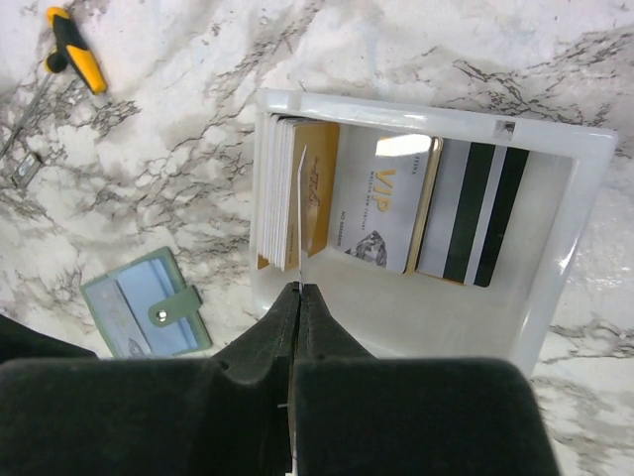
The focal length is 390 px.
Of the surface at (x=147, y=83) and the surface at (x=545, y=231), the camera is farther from the surface at (x=147, y=83).
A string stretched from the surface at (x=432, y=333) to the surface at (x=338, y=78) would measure 16.9 cm.
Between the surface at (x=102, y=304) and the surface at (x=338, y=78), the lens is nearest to the surface at (x=338, y=78).
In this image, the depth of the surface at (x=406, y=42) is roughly 22.0 cm.
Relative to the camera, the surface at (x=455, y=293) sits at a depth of 24.8 cm.
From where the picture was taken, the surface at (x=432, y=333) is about 23.9 cm away.
